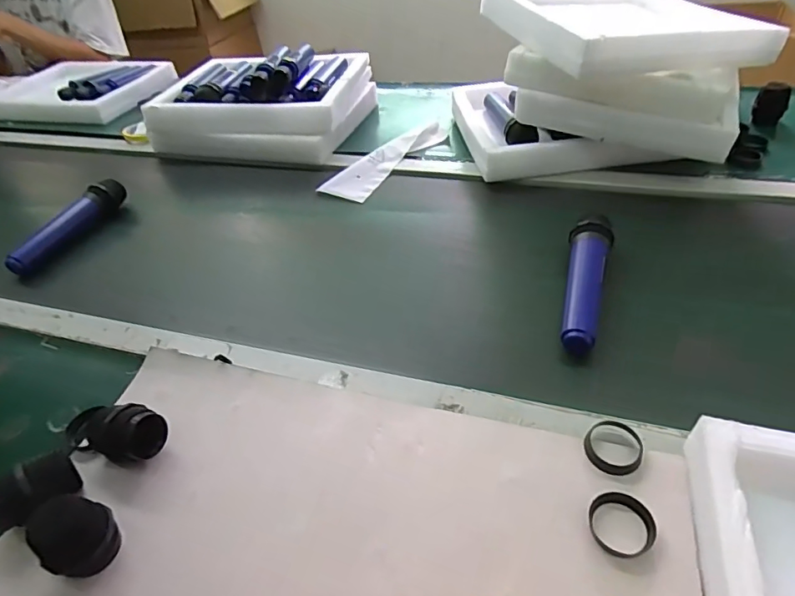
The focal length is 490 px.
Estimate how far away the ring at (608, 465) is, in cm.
39.4
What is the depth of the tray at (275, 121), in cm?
94.8
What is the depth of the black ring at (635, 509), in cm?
35.2
